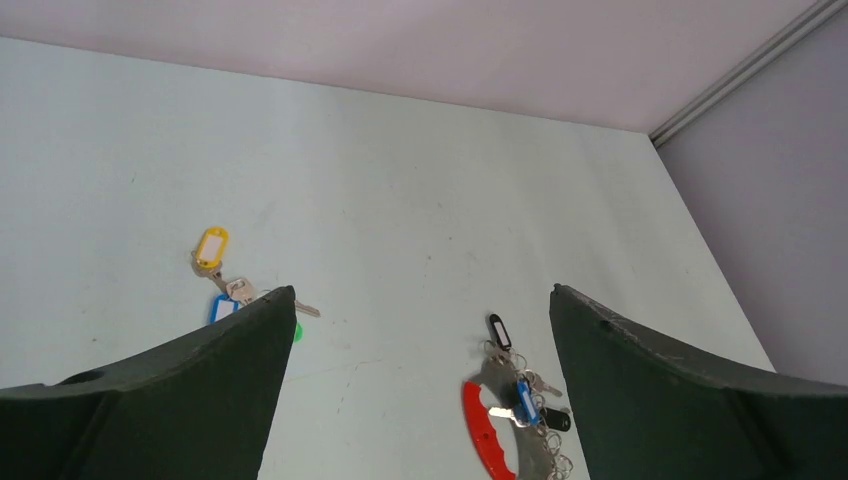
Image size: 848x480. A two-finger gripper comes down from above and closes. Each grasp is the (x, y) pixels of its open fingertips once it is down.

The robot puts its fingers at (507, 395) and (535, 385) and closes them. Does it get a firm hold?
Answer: Yes

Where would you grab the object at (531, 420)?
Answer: [[514, 372], [534, 435]]

